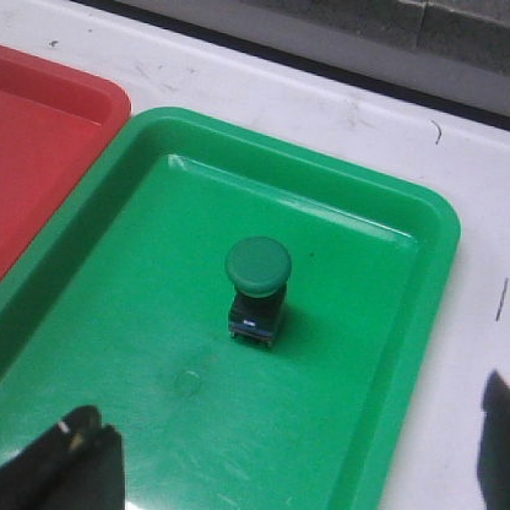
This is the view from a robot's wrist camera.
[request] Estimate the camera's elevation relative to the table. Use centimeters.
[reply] It's 36.1 centimetres up.
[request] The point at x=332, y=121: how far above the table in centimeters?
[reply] Its height is 0.0 centimetres.
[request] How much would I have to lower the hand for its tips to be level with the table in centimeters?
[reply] I'd estimate 24.6 centimetres.
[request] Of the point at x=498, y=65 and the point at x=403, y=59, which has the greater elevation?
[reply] The point at x=498, y=65 is higher.
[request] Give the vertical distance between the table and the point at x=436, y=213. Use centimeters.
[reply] Its height is 2.8 centimetres.
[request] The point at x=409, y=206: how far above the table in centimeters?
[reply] It's 2.3 centimetres up.
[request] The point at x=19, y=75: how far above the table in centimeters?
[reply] It's 2.3 centimetres up.
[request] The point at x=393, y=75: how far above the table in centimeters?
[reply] Its height is 1.7 centimetres.
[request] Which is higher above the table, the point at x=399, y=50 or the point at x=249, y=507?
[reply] The point at x=399, y=50 is higher.
